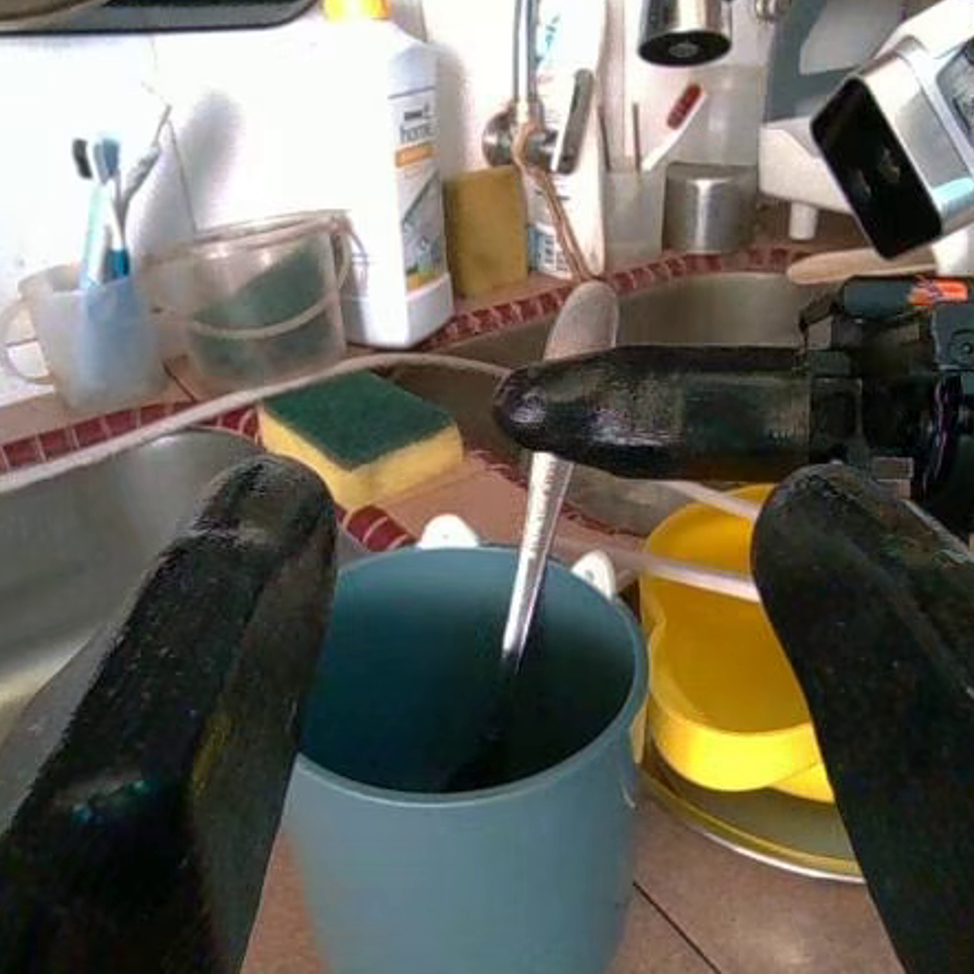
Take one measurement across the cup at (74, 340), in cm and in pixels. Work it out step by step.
Real span ≈ 9.3 cm
Opposite edges: (57, 266), (91, 410)
Apparent span = √((91 − 57)² + (410 − 266)²) = 148 px
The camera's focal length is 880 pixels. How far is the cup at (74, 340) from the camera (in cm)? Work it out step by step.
Depth = focal length × real span / apparent span = 880 × 9.3 / 148 = 55.3 cm
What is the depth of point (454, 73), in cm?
66.2
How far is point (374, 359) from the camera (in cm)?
57.0
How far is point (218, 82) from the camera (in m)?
0.57
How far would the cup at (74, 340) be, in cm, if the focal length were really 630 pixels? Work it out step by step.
Depth = focal length × real span / apparent span = 630 × 9.3 / 148 = 39.6 cm
